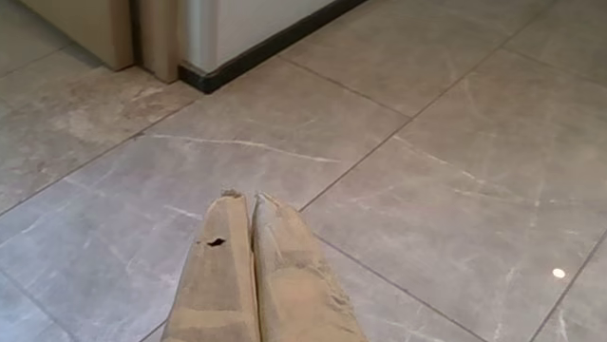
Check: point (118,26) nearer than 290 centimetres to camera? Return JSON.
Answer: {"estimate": true}
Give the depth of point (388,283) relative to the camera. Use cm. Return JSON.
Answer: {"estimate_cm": 102.0}
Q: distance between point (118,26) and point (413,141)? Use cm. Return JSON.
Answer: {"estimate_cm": 67.3}
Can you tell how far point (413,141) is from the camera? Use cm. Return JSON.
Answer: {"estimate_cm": 132.6}
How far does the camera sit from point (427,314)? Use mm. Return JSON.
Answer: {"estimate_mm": 979}
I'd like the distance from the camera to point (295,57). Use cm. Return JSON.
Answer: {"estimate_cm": 153.5}
